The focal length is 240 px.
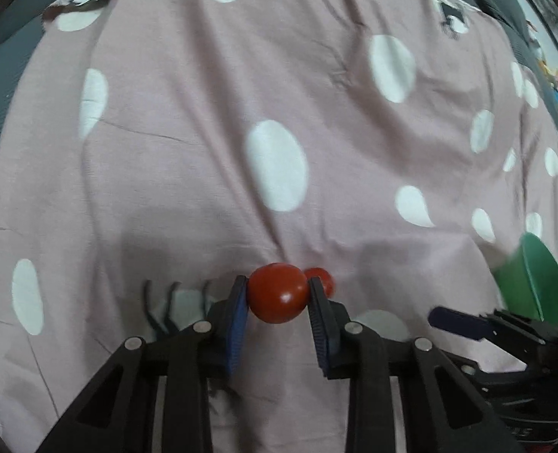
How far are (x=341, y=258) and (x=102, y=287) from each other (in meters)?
0.20

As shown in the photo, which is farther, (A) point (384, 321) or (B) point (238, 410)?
(A) point (384, 321)

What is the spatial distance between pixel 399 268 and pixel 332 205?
10.3 centimetres

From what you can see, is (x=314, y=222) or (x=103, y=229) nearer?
(x=103, y=229)

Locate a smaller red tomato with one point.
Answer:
(322, 278)

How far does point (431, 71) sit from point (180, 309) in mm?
327

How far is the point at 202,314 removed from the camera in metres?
0.15

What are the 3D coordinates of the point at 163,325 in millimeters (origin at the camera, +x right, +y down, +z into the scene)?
(-76, 65, 131)

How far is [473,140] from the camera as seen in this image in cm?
23.7

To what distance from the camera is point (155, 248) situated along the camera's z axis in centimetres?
13.8

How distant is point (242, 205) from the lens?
17.0cm

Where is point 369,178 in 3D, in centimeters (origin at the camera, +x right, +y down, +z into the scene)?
(10.0, -5.3, 24.1)

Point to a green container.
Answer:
(533,280)

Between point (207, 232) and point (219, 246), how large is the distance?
0.01 metres

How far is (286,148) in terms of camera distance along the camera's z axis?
0.603 feet

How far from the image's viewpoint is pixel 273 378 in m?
0.12

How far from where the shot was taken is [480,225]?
0.31m

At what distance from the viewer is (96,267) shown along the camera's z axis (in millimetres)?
125

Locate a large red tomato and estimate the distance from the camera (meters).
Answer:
[277, 292], 0.103 meters

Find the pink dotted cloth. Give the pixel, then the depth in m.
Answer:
(204, 166), 0.158 m

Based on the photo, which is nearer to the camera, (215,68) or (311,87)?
(215,68)
